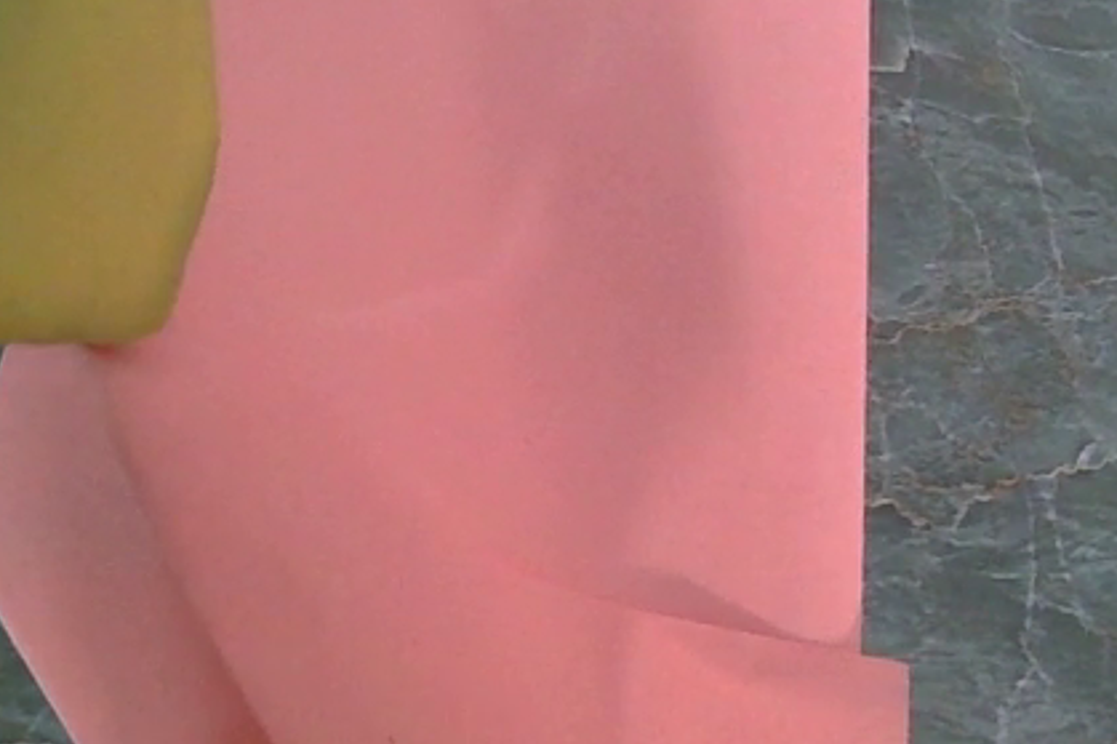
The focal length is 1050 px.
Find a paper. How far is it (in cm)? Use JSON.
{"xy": [451, 545], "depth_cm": 11.2}
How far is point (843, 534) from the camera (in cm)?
12.0
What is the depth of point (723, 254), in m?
0.13
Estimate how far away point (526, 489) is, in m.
0.12
